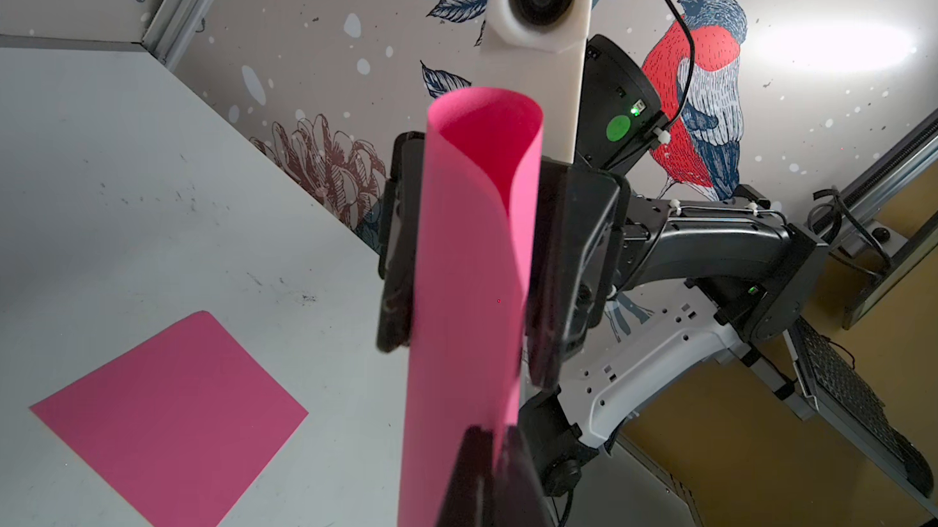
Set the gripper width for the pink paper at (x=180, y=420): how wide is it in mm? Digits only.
144

